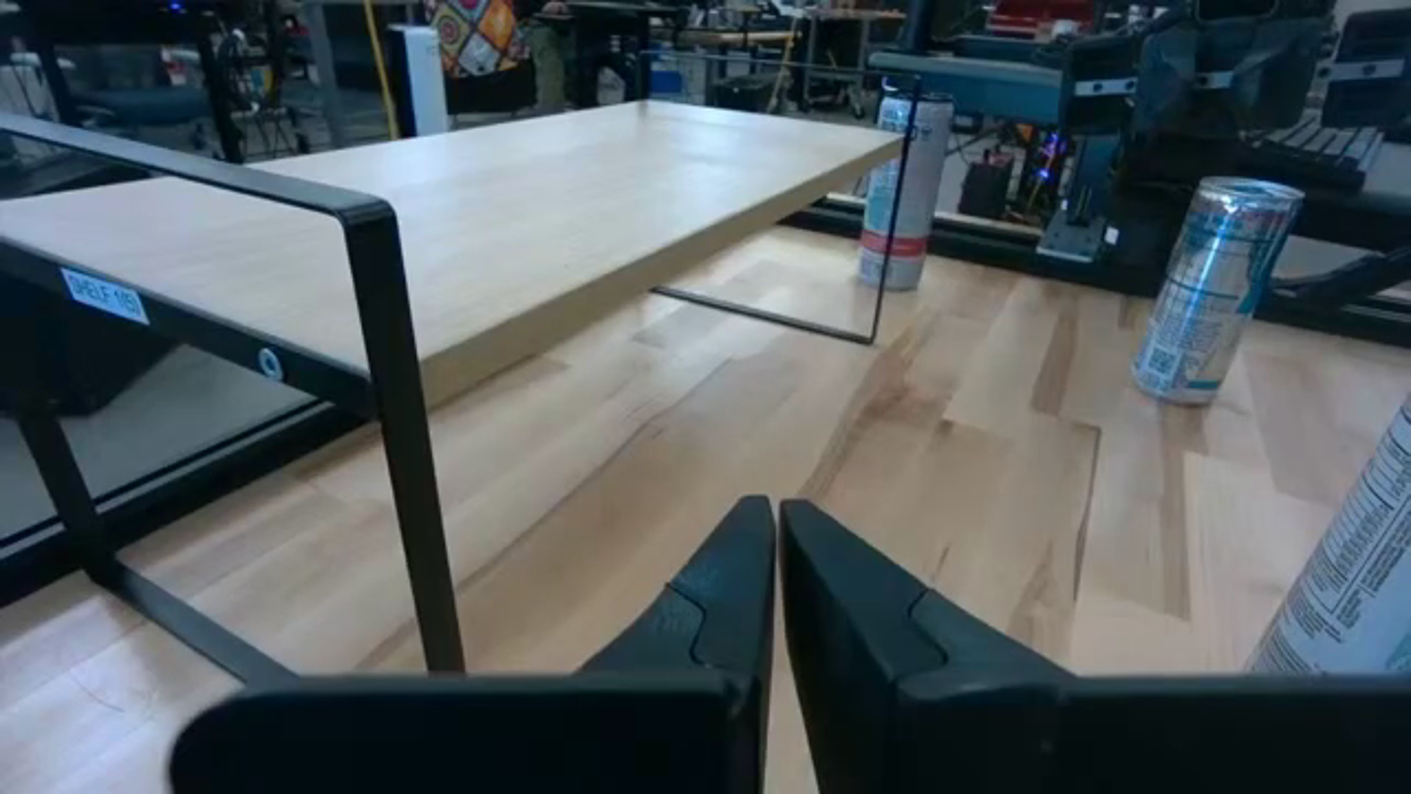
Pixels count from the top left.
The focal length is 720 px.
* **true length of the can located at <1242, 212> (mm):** 137
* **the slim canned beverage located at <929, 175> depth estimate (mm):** 574
